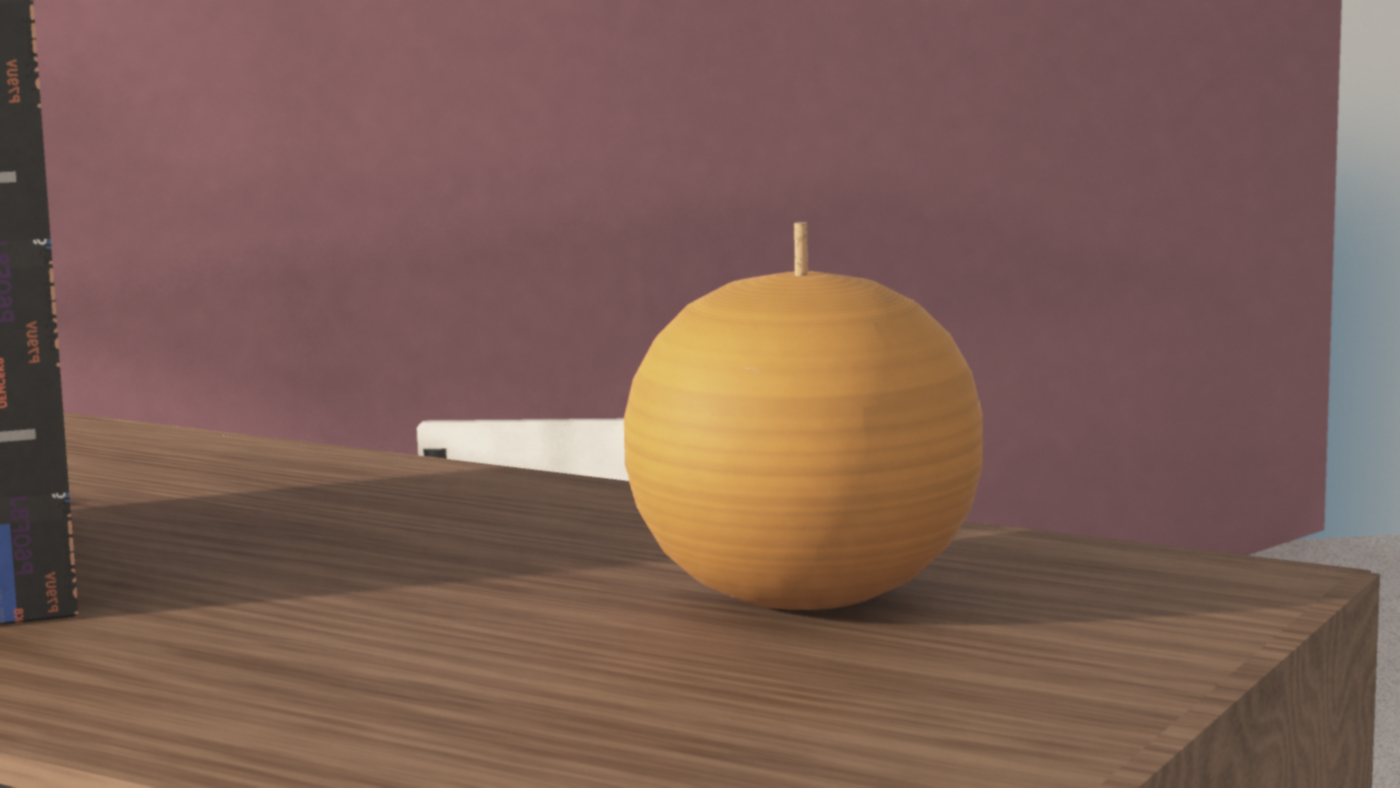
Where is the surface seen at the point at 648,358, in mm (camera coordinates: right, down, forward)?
(-10, -7, 451)

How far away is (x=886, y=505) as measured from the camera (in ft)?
1.405

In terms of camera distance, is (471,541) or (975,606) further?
(471,541)

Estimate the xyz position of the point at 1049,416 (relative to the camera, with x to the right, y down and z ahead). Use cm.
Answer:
(71.7, 4.6, 475.4)

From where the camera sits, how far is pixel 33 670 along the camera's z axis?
1.404 ft

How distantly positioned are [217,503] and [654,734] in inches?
7.94

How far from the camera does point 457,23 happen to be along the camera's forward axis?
3.622 meters

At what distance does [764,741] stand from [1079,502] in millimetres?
4549

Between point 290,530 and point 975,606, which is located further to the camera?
point 290,530

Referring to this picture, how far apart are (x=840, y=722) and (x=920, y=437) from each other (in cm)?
6.4

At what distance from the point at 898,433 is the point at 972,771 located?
0.080 m

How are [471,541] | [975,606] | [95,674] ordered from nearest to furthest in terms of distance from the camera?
[95,674] < [975,606] < [471,541]

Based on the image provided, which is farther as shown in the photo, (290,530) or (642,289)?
(642,289)

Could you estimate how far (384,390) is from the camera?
3.617 m

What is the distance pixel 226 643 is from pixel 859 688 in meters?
0.123

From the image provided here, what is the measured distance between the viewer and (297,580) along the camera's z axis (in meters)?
0.485

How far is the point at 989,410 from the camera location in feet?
15.163

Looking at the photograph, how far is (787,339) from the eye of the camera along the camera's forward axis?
429 mm

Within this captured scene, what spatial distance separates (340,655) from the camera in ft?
1.421

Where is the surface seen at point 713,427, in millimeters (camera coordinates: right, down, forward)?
(2, 6, 428)

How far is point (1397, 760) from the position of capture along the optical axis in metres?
3.985

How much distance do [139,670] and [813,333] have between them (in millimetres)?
139

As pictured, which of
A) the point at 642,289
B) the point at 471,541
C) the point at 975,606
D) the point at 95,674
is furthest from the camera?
the point at 642,289
